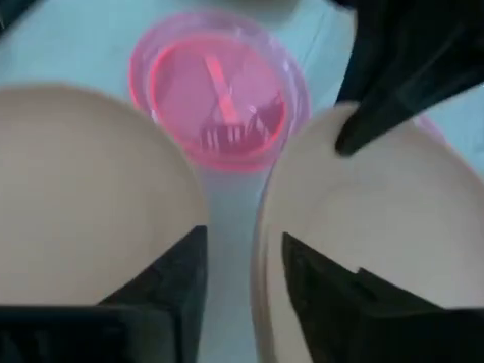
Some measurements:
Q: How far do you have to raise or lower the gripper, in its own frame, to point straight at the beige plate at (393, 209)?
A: Down 0.021 metres
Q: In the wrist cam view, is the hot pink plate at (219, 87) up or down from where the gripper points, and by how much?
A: Up 0.032 metres
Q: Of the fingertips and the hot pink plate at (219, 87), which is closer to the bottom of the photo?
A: The fingertips
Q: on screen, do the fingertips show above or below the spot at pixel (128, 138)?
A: Below
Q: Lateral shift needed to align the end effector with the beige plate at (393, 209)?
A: Right 0.090 metres
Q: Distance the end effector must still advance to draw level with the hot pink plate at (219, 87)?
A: 0.197 metres
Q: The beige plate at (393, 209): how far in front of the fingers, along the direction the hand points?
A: 0.066 metres
